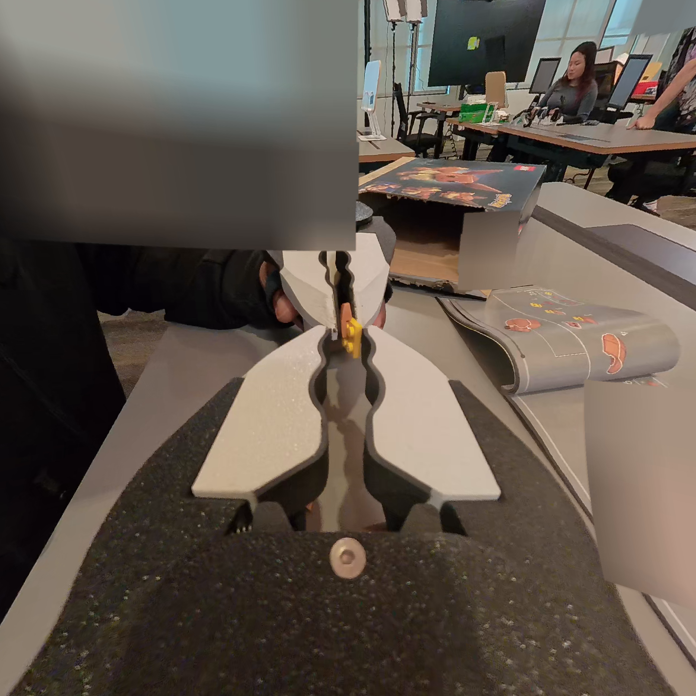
[INFO] closer one (the torn cardboard box located at (454,187), the open booklet located at (569,342)): the open booklet
[INFO] pixel (403,133) camera depth: 3.825 m
[INFO] straight-line distance the small yellow plate located at (352,338) to the open booklet located at (569,342): 0.191 m
[INFO] camera distance difference pixel (388,258) vs pixel (449,512): 0.121 m
